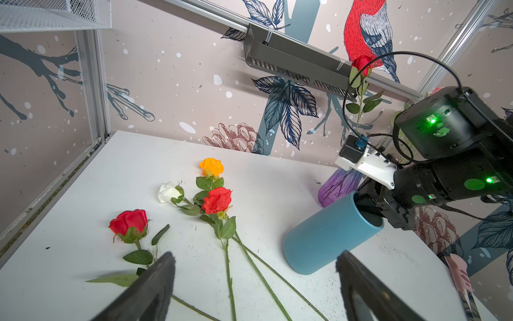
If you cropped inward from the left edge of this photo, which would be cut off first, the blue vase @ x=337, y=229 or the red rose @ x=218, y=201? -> The red rose
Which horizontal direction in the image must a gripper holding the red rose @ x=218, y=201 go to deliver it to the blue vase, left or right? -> Right
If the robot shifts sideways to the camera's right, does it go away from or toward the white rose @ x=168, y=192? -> Away from
